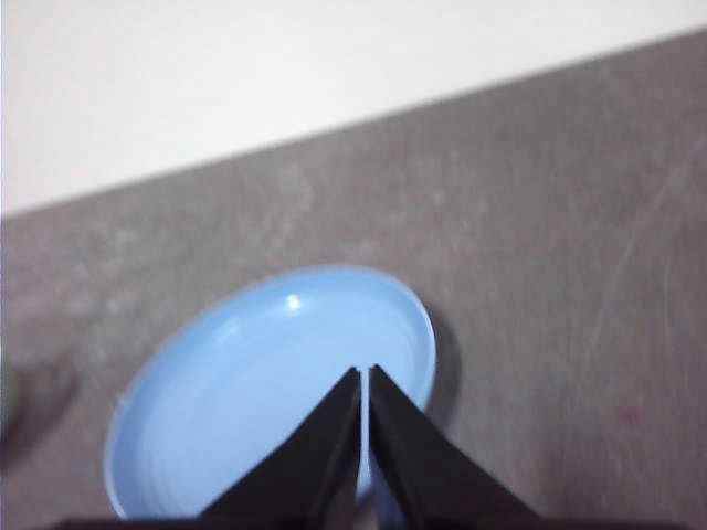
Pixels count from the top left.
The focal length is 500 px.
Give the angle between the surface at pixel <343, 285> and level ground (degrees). 56 degrees
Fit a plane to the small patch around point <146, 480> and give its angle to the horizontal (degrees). 50 degrees
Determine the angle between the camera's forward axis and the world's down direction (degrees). 58 degrees
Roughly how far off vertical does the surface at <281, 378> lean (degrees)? 89 degrees
